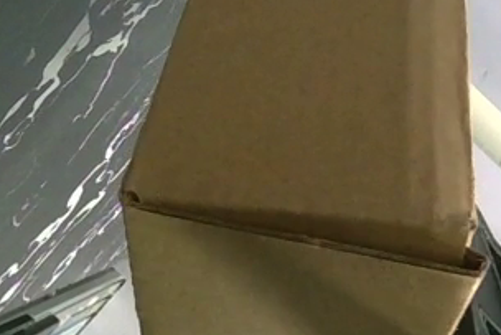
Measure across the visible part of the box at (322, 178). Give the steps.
True span ≈ 4.7 cm
Opposite edges: (122, 191), (472, 170)
Apparent span = √((472 − 122)² + (191 − 170)²) = 351 px
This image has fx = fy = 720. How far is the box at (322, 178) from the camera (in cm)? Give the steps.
Distance from the camera = focal length × true span ÷ apparent span = 720 × 4.7 ÷ 351 = 9.6 cm
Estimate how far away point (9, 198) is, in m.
0.310
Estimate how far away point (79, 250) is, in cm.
51.5
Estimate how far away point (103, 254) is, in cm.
61.3
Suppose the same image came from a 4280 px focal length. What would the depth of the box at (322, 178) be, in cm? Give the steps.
Distance from the camera = focal length × true span ÷ apparent span = 4280 × 4.7 ÷ 351 = 57.3 cm
